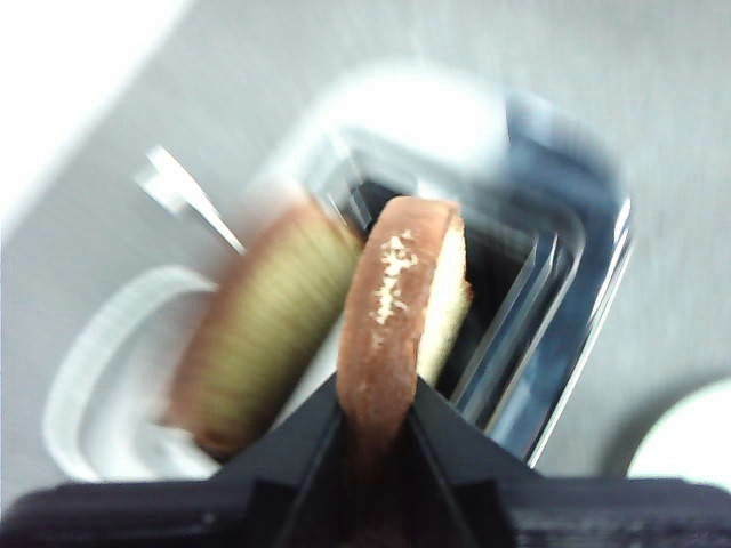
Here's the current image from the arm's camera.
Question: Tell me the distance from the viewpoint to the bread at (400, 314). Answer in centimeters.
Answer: 9.5 centimetres

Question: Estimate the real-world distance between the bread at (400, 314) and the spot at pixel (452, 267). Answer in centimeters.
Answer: 7.2 centimetres

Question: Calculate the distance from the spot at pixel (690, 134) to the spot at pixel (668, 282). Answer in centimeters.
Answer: 12.6 centimetres

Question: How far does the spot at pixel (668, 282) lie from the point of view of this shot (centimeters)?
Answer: 37.2 centimetres

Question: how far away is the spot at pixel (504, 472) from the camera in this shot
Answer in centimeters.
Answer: 8.0 centimetres

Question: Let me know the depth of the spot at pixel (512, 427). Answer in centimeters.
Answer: 18.8 centimetres

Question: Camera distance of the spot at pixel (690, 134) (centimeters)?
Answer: 40.6 centimetres

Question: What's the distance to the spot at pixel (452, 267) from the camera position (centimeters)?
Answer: 16.3 centimetres

